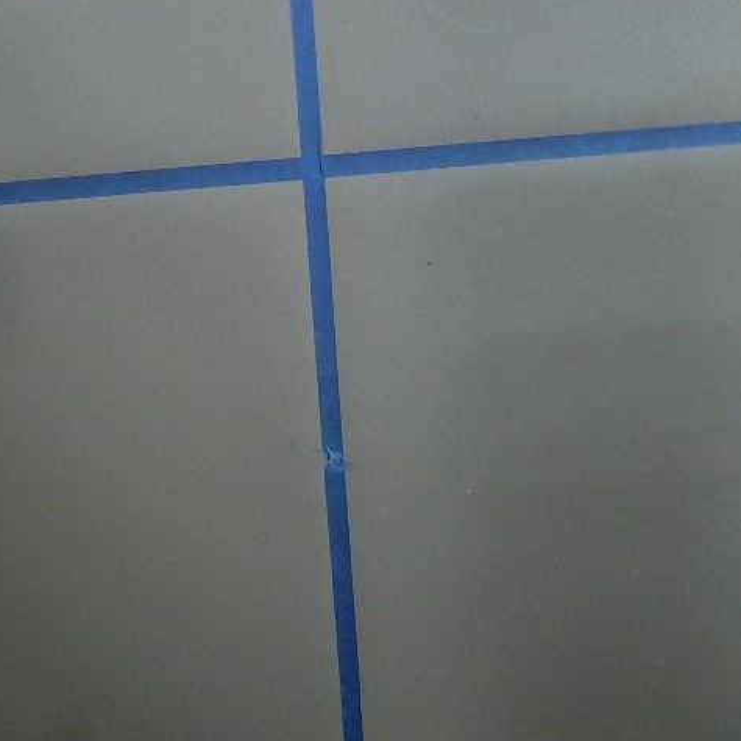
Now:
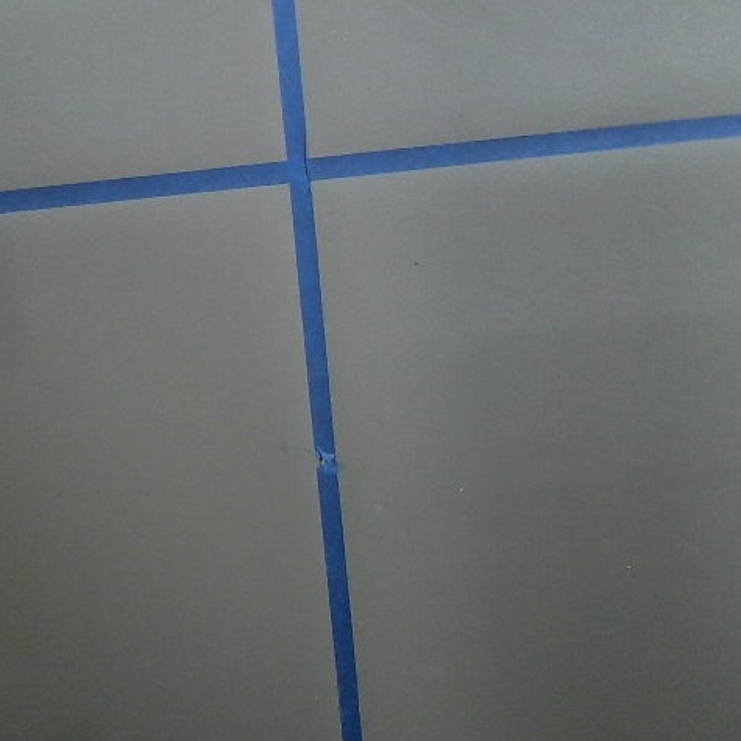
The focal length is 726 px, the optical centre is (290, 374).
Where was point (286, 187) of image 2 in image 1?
[299, 184]
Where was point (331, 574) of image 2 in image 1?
[336, 575]
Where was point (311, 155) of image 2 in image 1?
[325, 152]
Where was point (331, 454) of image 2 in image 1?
[339, 453]
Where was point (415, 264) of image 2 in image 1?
[428, 264]
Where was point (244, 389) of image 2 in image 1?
[252, 386]
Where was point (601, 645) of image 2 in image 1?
[605, 649]
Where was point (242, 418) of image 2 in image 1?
[250, 416]
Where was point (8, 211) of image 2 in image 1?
[17, 202]
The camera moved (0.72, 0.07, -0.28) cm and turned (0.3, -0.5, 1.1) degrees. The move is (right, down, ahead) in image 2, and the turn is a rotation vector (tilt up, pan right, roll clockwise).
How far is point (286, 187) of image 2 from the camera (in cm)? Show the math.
In image 1: (299, 184)
Lens distortion: small
Without the rotation = (299, 184) rotated by (-0.3, 0.5, -1.1) degrees = (302, 188)
Shift in x = 302 - 286 = 16 px
Pixels from centre = 302 - 290 = 12 px
Depth = (focal length * move right - pixels from centre * move ahead) / shift = (726 * 0.72 - 12 * (-0.28)) / 16 = (522.72 - (-3.36)) / 16 = 526.08 / 16 = 32.9 cm
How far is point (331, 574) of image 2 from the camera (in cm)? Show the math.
In image 1: (336, 575)
Lens distortion: small
Without the rotation = (336, 575) rotated by (-0.3, 0.5, -1.1) degrees = (346, 578)
Shift in x = 346 - 331 = 15 px
Pixels from centre = 346 - 290 = 56 px
Depth = (focal length * move right - pixels from centre * move ahead) / shift = (726 * 0.72 - 56 * (-0.28)) / 15 = (522.72 - (-15.68)) / 15 = 538.4 / 15 = 35.9 cm
